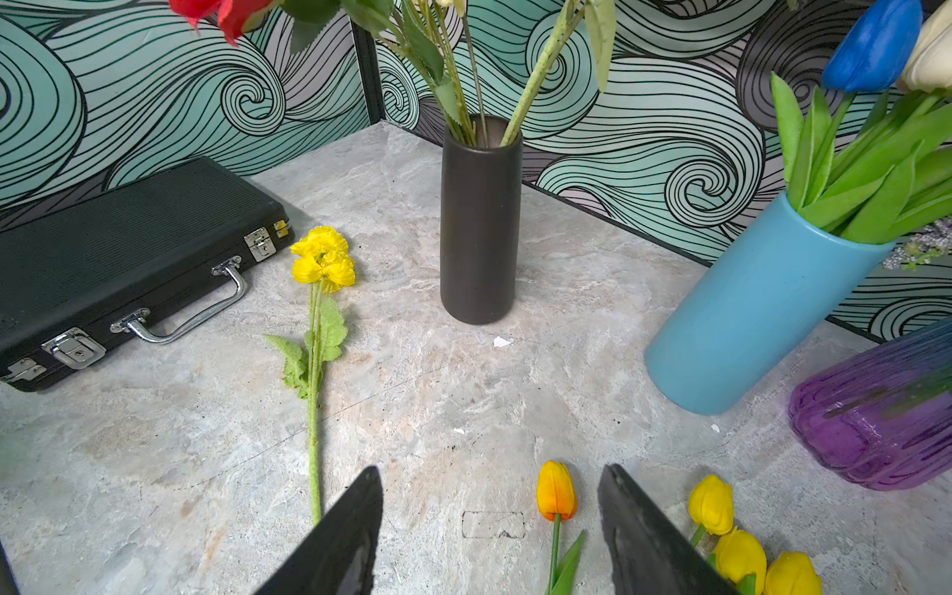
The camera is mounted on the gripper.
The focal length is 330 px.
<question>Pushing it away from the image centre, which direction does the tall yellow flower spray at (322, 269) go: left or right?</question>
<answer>left</answer>
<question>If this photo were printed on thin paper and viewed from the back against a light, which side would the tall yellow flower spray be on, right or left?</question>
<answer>right</answer>
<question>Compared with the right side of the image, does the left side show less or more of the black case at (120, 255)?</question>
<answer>more</answer>
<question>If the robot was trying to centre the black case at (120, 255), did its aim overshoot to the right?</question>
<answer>yes</answer>
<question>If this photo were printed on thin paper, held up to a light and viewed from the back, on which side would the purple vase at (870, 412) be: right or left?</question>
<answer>left</answer>
